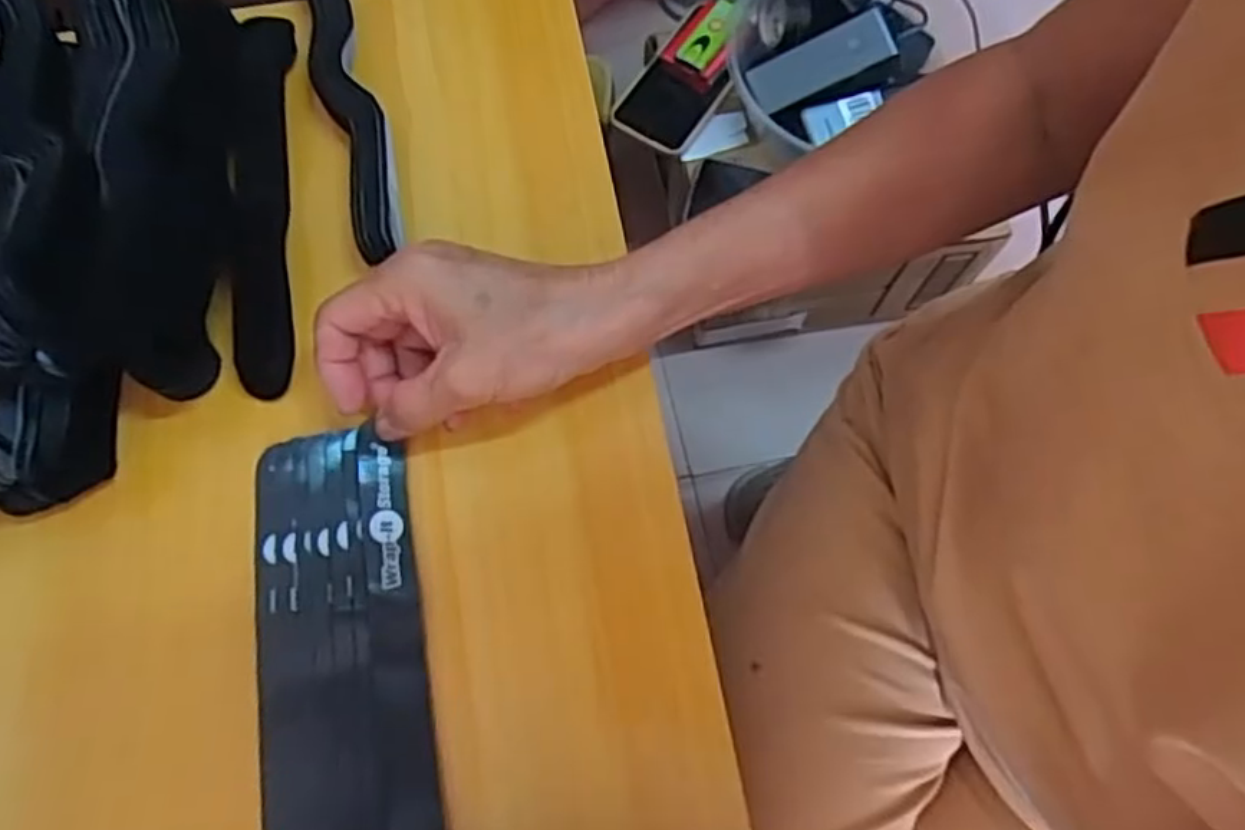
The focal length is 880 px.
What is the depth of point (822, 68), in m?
0.746
